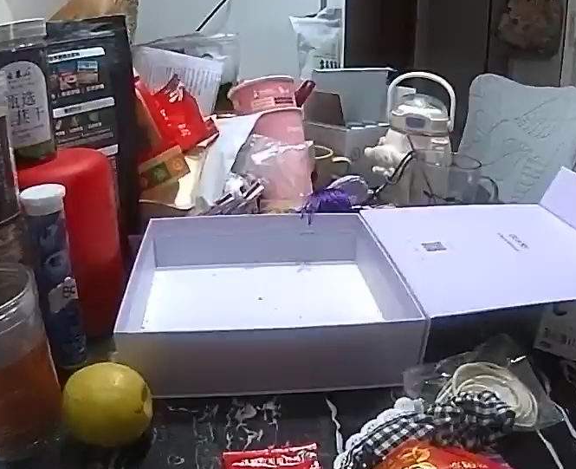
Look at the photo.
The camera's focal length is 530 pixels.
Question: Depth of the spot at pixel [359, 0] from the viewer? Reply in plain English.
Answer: Maybe 377.3 cm.

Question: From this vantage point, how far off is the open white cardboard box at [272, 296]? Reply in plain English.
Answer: Close to 50.3 cm.

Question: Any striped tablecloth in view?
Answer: No.

